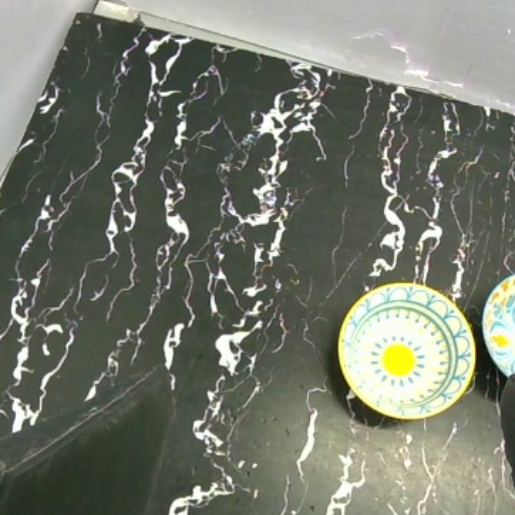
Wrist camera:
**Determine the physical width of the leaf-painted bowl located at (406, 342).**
4.8 in

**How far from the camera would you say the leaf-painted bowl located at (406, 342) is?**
21.1 in

